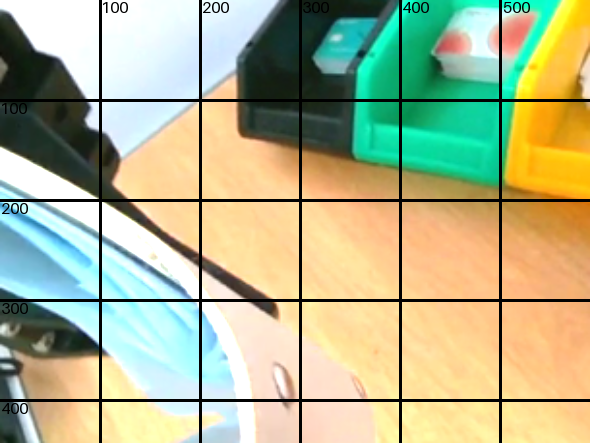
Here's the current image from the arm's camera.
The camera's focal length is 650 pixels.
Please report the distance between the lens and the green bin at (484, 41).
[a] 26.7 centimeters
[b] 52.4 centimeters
[b]
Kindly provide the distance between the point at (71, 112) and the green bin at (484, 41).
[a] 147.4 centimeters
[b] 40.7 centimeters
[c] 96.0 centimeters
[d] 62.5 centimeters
[b]
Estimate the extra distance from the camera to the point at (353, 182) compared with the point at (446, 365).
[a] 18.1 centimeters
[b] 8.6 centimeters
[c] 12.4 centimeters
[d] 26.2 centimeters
[c]
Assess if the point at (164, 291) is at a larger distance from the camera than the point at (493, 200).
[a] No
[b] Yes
[a]
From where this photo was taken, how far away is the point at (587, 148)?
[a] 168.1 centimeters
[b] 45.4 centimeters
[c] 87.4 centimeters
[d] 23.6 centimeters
[b]
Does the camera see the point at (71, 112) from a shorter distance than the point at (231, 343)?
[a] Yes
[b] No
[b]
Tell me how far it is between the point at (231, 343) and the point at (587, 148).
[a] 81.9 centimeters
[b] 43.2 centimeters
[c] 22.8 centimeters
[b]
